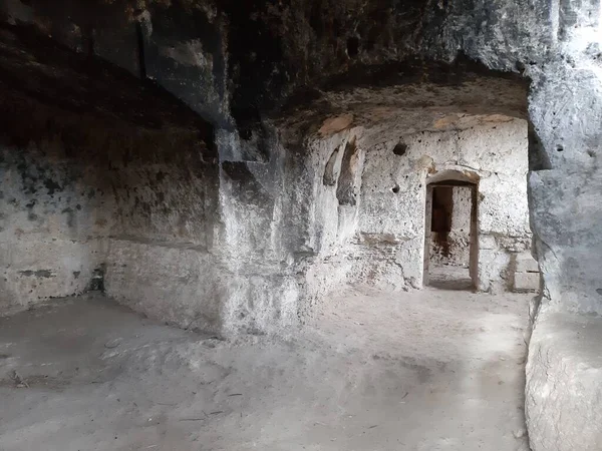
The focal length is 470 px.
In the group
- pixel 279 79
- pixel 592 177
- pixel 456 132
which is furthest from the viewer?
pixel 456 132

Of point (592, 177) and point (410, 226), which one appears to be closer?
point (592, 177)

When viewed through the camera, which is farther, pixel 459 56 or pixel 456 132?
pixel 456 132

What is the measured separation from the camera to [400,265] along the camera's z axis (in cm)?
600

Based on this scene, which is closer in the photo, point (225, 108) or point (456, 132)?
point (225, 108)

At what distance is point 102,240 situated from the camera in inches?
187

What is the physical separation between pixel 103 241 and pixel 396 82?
335 cm

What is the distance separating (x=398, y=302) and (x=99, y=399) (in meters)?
3.44

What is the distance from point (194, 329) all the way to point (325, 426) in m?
1.68

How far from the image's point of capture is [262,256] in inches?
147

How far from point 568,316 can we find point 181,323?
2.89 meters

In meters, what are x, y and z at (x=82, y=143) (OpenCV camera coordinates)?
(-2.10, -0.79, 4.57)

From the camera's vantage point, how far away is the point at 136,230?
14.8 ft

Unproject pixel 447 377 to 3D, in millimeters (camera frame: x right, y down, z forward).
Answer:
(992, 1025, 3203)

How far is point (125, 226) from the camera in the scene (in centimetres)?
461

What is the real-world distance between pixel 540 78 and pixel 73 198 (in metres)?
4.11

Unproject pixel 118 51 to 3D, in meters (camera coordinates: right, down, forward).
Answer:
(-1.12, -1.07, 2.91)

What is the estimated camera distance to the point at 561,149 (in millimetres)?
2498

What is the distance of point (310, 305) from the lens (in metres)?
4.65

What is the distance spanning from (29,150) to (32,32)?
1869 mm

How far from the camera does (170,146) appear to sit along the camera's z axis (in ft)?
12.5

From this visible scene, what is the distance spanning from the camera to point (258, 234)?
3.69 meters

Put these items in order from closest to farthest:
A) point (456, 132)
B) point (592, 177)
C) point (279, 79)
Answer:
point (592, 177) < point (279, 79) < point (456, 132)
